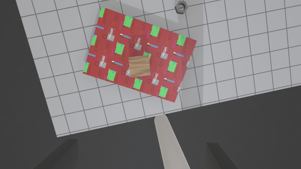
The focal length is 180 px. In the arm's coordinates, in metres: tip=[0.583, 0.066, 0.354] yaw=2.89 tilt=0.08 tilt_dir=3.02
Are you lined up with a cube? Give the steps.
Cube: at (139, 66)
Going straight down, the gripper lands at: (140, 90)
Offset right in the image ≈ -0.004 m
Offset up in the image ≈ 0.058 m
Image right, in the arm's axes = (cos(yaw), sin(yaw)) = (cos(2.89), sin(2.89)) = (-0.969, 0.249)
Image up, in the arm's axes = (-sin(yaw), cos(yaw)) = (-0.249, -0.969)
Move = offset right × image right + offset up × image up = -0.004 × (-0.969, 0.249) + 0.058 × (-0.249, -0.969) = (-0.011, -0.057) m
Goal = tip + move = (0.583, 0.066) + (-0.011, -0.057) = (0.572, 0.009) m
Distance to move = √((-0.011)² + (-0.057)²) = 0.058 m
Lined up (within 0.02 m)? 0.058 ≥ 0.02, so no
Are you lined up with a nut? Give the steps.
Nut: at (182, 4)
Going straight down, the gripper lands at: (140, 90)
Offset right in the image ≈ 0.097 m
Offset up in the image ≈ 0.202 m
Image right, in the arm's axes = (cos(yaw), sin(yaw)) = (cos(2.89), sin(2.89)) = (-0.969, 0.249)
Image up, in the arm's axes = (-sin(yaw), cos(yaw)) = (-0.249, -0.969)
Move = offset right × image right + offset up × image up = 0.097 × (-0.969, 0.249) + 0.202 × (-0.249, -0.969) = (-0.144, -0.172) m
Goal = tip + move = (0.583, 0.066) + (-0.144, -0.172) = (0.439, -0.106) m
Distance to move = √((-0.144)² + (-0.172)²) = 0.224 m
Lined up (within 0.02 m)? 0.224 ≥ 0.02, so no
